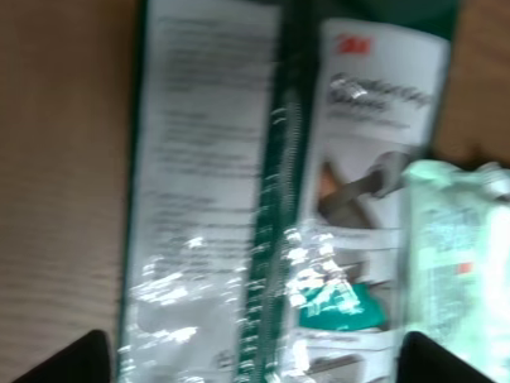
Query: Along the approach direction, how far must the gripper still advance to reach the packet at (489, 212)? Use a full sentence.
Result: The along-axis distance from the fingertips to the packet at (489, 212) works out to 9.1 cm.
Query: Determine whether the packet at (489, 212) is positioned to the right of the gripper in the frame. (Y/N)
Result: Y
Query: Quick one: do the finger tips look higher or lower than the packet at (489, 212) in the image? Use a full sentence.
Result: The finger tips are lower in the image.
